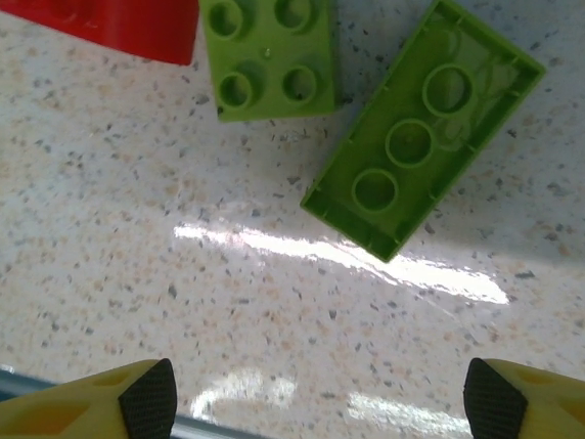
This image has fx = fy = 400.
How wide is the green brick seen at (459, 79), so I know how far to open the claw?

~3.0 centimeters

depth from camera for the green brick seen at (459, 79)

~10.2 centimeters

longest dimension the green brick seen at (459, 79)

~6.3 centimeters

